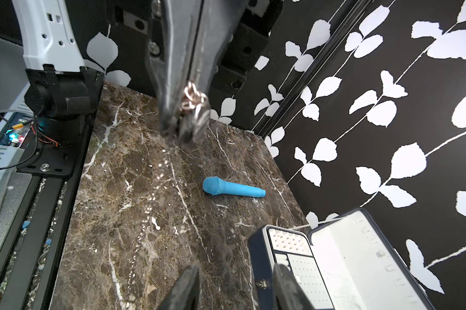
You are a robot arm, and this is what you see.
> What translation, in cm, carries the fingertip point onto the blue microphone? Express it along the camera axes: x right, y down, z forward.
(0.1, 1.2, 43.3)
